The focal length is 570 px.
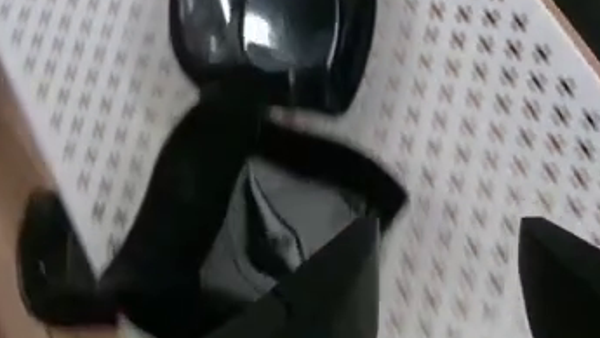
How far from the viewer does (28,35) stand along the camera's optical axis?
11.31 inches

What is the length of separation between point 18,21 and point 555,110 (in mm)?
250

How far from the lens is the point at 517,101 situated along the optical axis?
0.679 feet

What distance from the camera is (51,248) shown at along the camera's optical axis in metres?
0.402

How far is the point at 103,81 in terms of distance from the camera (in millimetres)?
270

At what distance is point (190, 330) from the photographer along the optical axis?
0.685 feet

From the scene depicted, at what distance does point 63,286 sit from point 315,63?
26.9 centimetres

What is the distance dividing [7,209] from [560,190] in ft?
1.301

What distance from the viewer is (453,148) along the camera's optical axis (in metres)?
0.214

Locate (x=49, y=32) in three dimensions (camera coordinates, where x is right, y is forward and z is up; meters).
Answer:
(-0.114, 0.284, 0.064)

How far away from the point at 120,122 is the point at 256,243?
89 mm

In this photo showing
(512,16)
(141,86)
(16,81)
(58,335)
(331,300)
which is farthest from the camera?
(58,335)

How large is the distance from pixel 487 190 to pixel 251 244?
92 mm

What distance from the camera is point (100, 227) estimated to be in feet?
0.854

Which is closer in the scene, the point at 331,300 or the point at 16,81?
the point at 331,300

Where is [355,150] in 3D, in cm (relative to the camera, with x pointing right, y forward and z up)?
(2.2, 21.1, 0.7)

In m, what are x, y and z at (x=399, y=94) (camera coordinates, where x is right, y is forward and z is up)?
(0.041, 0.224, 0.030)

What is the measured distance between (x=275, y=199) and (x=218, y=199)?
2.6cm

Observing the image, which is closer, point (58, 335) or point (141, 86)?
point (141, 86)

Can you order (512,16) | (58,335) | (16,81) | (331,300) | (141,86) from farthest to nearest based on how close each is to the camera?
(58,335), (16,81), (141,86), (512,16), (331,300)

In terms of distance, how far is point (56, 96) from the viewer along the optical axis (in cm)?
27.7

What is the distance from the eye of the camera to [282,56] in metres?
0.213

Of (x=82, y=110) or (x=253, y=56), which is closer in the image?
(x=253, y=56)
